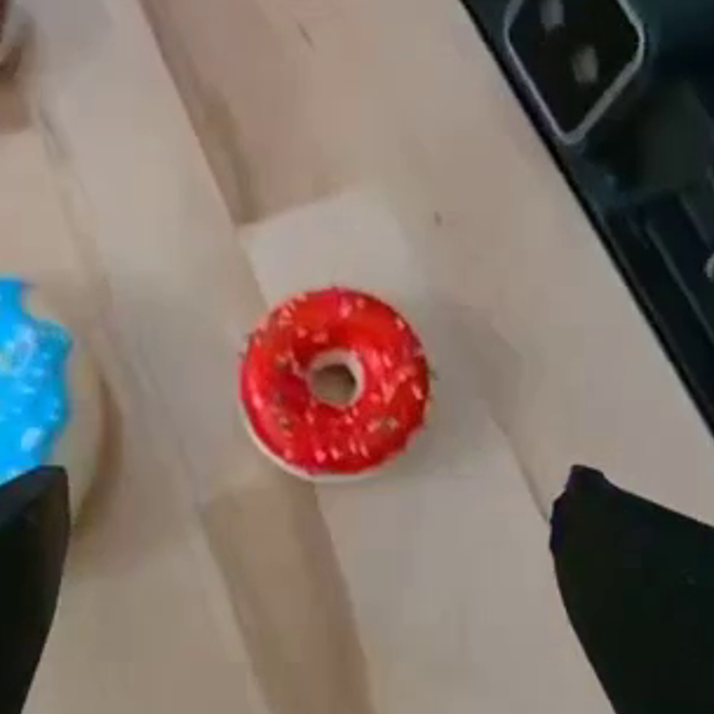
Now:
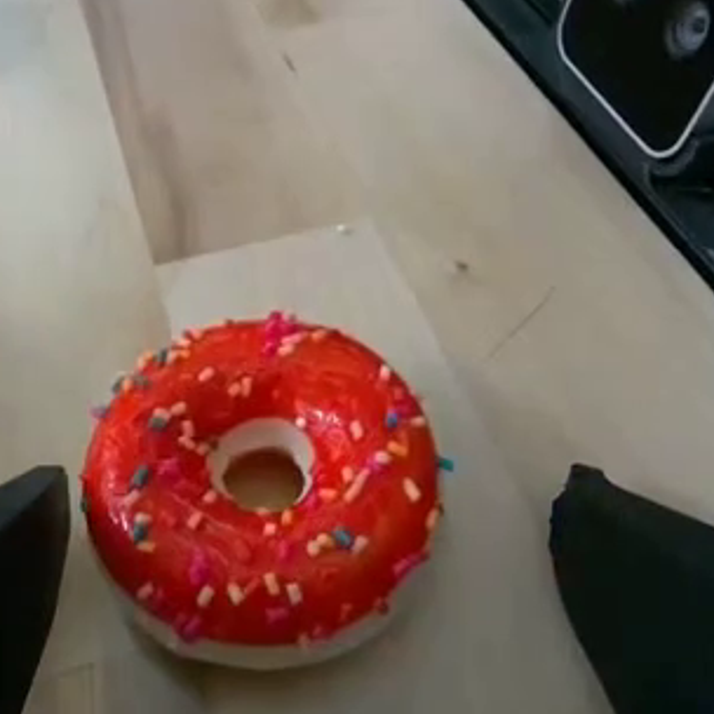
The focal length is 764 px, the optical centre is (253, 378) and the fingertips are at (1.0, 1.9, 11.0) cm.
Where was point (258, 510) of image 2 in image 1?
[339, 407]
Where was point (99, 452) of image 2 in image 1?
[247, 380]
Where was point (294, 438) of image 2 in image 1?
[351, 361]
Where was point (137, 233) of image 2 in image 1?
[220, 205]
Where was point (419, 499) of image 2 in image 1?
[421, 398]
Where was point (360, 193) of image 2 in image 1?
[372, 161]
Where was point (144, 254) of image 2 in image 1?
[227, 221]
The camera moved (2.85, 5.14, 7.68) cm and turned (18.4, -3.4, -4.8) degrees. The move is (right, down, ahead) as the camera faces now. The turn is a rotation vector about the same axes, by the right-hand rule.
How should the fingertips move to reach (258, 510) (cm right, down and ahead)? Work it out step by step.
Match in image 1: (339, 407)
Lens distortion: small
Corrected for the turn = (339, 407) rotated by (-18.4, 3.4, 4.8) degrees = (379, 676)
Parallax in y = 676 - 510 = 166 px
Pixels from centre = 676 - 378 = 298 px
Depth = (focal length * move down - pixels from centre * move ahead) / parallax = (764 * 5.14 - 298 * 7.68) / 166 = (3926.96 - 2288.64) / 166 = 1638.32 / 166 = 9.9 cm
Right of the camera = (x - centre x) * depth / focal length = (258 - 253) * 9.9 / 764 = 0.1 cm
Down from the camera = (y - centre y) * depth / focal length = (510 - 378) * 9.9 / 764 = 1.7 cm
From the fingertips = (right, down, depth) - fingertips = (0.1, 1.7, 9.9) - (1.0, 1.9, 11.0) = (-0.9, -0.2, -1.1) cm
Between the fingers? yes
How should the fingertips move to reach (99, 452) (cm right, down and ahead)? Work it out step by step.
Match in image 1: (247, 380)
Lens distortion: small
Corrected for the turn = (247, 380) rotated by (-18.4, 3.4, 4.8) degrees = (283, 636)
Parallax in x = 283 - 99 = 184 px
Pixels from centre = 283 - 253 = 30 px
Depth = (focal length * move right - pixels from centre * move ahead) / parallax = (764 * 2.85 - 30 * 7.68) / 184 = (2177.4 - 230.4) / 184 = 1947 / 184 = 10.6 cm
Right of the camera = (x - centre x) * depth / focal length = (99 - 253) * 10.6 / 764 = -2.1 cm
Down from the camera = (y - centre y) * depth / focal length = (452 - 378) * 10.6 / 764 = 1.0 cm
From the fingertips = (right, down, depth) - fingertips = (-2.1, 1.0, 10.6) - (1.0, 1.9, 11.0) = (-3.1, -0.9, -0.4) cm
Between the fingers? maybe
